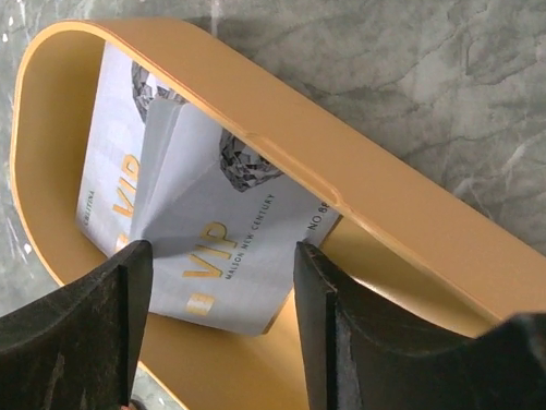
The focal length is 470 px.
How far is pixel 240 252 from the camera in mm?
155

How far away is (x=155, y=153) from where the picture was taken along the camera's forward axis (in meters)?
0.145

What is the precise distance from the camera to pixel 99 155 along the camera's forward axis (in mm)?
162

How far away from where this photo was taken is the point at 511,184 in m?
0.122

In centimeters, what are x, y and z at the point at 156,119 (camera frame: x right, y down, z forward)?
(-3.5, -2.6, 14.0)

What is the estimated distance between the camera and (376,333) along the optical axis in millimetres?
78

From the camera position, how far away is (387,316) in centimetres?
8.8

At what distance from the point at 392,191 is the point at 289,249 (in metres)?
0.049

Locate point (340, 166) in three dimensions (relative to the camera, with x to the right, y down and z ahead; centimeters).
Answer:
(1.6, -0.9, 11.2)

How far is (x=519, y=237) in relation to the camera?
126 millimetres

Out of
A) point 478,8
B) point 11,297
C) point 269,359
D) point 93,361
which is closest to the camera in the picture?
point 93,361

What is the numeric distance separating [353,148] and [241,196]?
0.039 metres

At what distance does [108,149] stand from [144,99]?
0.090 feet

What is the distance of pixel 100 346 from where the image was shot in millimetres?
94

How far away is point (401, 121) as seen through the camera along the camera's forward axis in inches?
5.15

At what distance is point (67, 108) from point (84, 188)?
3.0cm

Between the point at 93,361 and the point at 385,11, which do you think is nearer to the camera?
the point at 93,361

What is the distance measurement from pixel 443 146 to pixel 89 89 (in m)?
0.118

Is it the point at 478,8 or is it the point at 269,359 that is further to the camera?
the point at 269,359

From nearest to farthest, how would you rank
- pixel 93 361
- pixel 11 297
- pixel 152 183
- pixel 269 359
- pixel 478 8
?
pixel 93 361 < pixel 478 8 < pixel 152 183 < pixel 269 359 < pixel 11 297

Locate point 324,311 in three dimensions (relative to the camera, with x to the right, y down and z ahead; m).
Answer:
(0.010, 0.021, 0.094)

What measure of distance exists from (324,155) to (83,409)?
74mm
